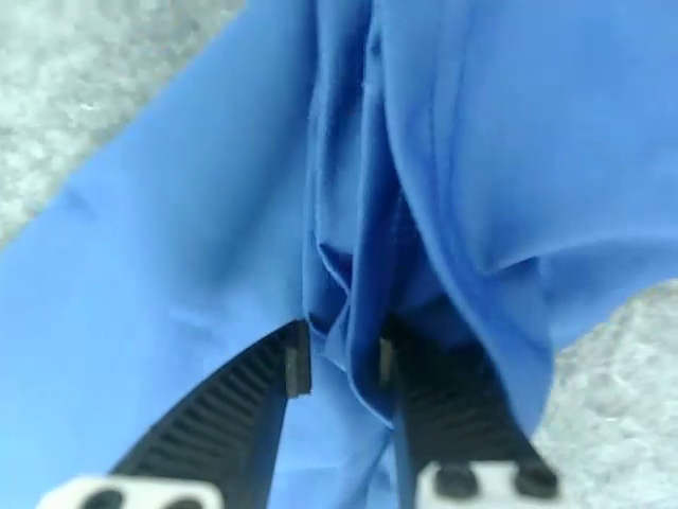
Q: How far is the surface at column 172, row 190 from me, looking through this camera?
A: 114 mm
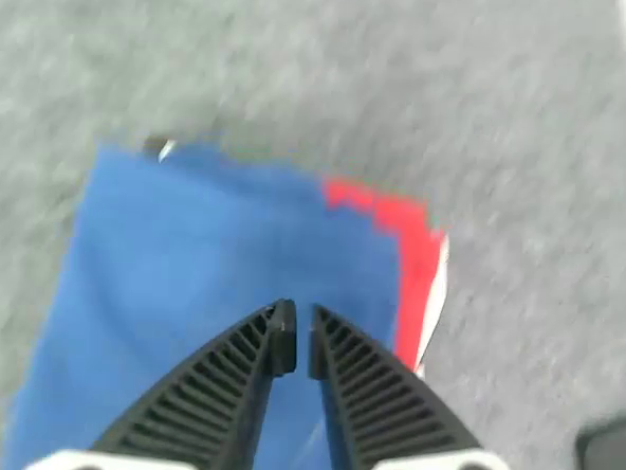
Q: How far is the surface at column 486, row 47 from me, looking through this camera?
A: 335 mm
